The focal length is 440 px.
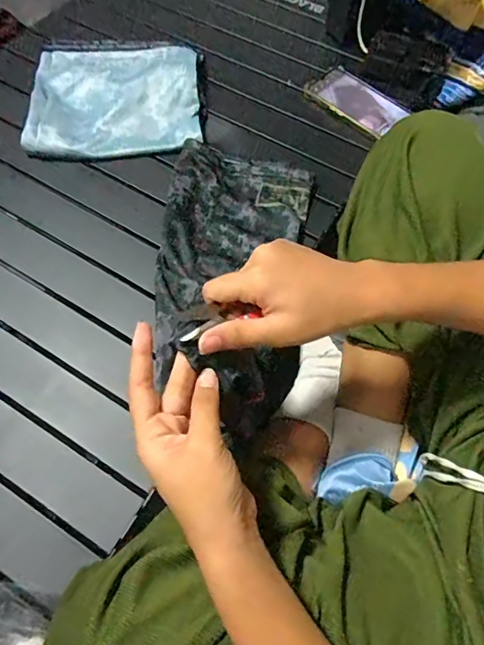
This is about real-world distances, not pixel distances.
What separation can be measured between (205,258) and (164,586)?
342mm

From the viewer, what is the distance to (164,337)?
0.471m

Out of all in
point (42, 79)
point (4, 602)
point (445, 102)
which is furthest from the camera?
point (445, 102)

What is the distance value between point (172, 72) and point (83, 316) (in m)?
0.379

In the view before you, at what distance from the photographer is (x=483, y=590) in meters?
0.329

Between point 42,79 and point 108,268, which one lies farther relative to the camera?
point 42,79

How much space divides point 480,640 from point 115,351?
39.9 centimetres

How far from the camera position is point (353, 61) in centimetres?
72.9

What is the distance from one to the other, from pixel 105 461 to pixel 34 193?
1.157 ft

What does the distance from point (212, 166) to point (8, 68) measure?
1.180m

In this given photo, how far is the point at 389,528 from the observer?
1.237ft

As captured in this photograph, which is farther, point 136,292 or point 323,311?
point 136,292

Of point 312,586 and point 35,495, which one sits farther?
point 35,495

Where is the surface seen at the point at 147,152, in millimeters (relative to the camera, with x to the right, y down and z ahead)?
(-127, -228, 590)

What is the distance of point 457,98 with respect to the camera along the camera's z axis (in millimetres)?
714

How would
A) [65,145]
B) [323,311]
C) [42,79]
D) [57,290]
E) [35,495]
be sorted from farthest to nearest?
[42,79] > [65,145] > [57,290] > [35,495] > [323,311]

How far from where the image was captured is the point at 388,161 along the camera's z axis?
0.430 meters

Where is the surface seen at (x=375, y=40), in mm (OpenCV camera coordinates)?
(213, -451, 703)

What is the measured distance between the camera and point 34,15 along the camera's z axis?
1.591 metres

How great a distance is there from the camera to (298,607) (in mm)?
276

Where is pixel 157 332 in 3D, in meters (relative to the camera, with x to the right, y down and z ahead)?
(-0.092, 0.010, 0.475)

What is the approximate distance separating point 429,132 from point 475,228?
10.2 centimetres

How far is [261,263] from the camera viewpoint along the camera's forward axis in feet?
0.956
